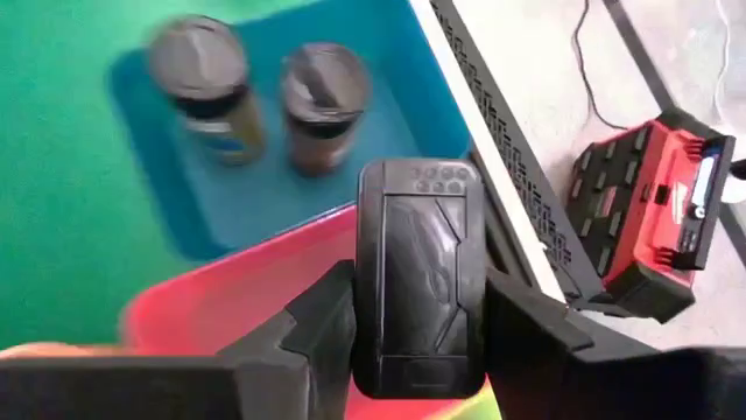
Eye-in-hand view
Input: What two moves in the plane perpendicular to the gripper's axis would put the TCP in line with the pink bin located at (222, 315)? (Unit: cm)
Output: 11.5 cm to the left, 10.0 cm down
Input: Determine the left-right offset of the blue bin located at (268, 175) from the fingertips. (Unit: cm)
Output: 9.0 cm to the left
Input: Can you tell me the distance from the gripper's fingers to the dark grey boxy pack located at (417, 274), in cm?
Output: 2.3 cm
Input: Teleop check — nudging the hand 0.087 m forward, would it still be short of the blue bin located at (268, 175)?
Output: yes
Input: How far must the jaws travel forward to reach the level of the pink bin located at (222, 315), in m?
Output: 0.119 m
